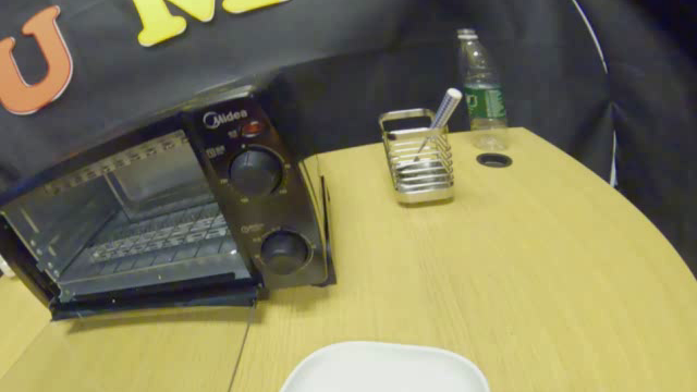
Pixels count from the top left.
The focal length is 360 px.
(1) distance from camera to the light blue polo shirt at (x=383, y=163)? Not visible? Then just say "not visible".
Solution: not visible
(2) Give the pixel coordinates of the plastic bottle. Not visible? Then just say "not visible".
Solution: (x=482, y=86)
